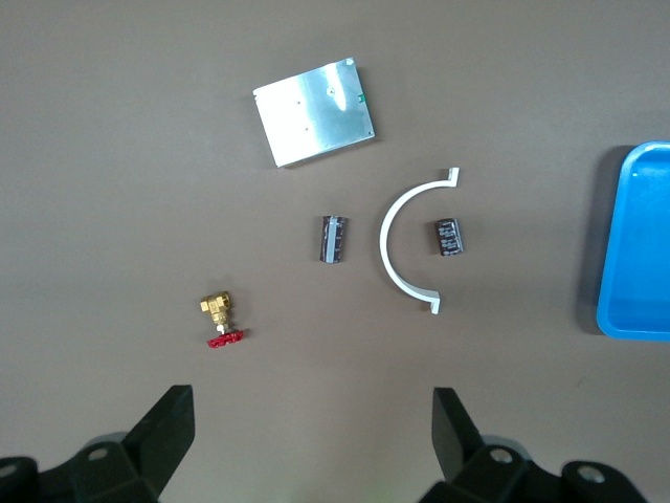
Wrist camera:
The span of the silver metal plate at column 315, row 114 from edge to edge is 13.0 cm.
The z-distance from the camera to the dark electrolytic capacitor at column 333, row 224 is 54.2 cm.
